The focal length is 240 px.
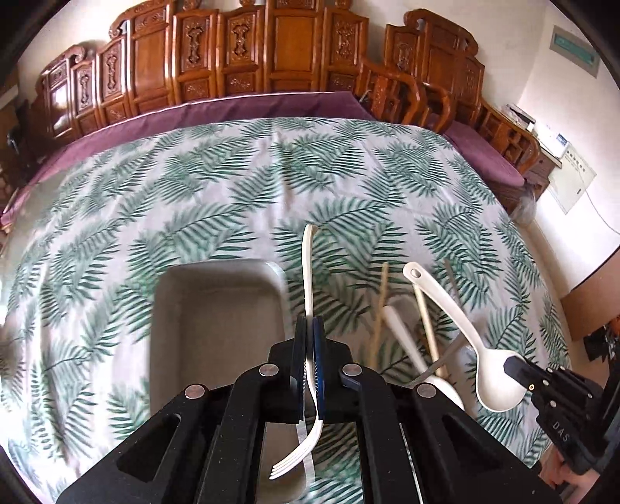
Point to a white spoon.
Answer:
(465, 330)

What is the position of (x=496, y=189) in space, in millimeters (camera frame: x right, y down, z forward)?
(835, -336, 787)

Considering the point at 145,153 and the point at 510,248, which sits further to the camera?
the point at 145,153

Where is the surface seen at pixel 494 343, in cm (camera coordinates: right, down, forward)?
(24.8, 10.7, 23.7)

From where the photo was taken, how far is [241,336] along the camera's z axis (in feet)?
0.726

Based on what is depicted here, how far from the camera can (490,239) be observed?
0.342m

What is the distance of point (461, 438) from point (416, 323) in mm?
218

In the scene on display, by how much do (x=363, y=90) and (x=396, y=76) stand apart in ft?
1.075

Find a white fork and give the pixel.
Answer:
(309, 279)

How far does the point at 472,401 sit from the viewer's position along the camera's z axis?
0.196 m

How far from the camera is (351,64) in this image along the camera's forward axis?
833mm

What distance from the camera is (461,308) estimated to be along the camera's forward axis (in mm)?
263

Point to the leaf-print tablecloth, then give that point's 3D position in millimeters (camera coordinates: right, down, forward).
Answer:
[194, 194], at (-177, -107, 325)

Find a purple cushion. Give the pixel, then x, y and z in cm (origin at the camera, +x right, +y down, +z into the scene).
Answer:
[484,151], at (82.5, -52.8, 80.4)

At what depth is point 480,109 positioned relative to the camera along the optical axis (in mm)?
943

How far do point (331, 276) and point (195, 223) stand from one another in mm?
194

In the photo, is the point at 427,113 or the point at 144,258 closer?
the point at 144,258

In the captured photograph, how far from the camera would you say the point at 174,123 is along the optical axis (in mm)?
691

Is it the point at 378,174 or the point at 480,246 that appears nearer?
the point at 480,246

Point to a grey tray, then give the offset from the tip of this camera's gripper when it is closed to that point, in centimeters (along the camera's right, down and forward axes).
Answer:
[217, 310], offset (-9.5, 1.3, 10.0)

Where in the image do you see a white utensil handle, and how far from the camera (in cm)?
[399, 330], 22.9 cm

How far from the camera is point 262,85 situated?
2.864ft

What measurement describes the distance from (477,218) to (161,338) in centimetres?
51.6
